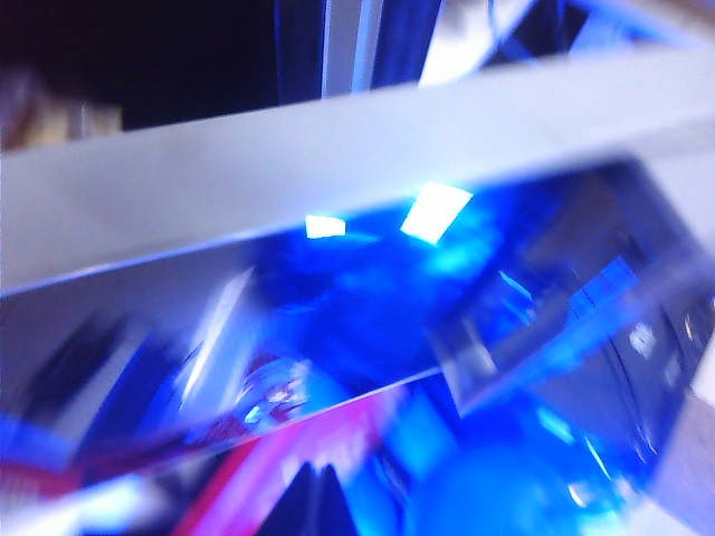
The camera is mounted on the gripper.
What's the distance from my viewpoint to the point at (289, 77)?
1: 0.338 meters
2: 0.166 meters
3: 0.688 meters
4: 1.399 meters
1: 0.338 meters
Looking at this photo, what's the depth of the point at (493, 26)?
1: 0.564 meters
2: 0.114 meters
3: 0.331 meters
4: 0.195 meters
1: 0.564 meters
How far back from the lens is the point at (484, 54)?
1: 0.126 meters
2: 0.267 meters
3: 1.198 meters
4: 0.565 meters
4: 0.565 meters
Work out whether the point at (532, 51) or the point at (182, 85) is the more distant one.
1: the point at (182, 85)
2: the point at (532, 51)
2: the point at (532, 51)
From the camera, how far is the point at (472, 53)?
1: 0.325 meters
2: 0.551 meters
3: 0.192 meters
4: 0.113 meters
2: 0.551 meters
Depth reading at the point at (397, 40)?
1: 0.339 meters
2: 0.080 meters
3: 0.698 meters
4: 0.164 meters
1: 0.339 meters
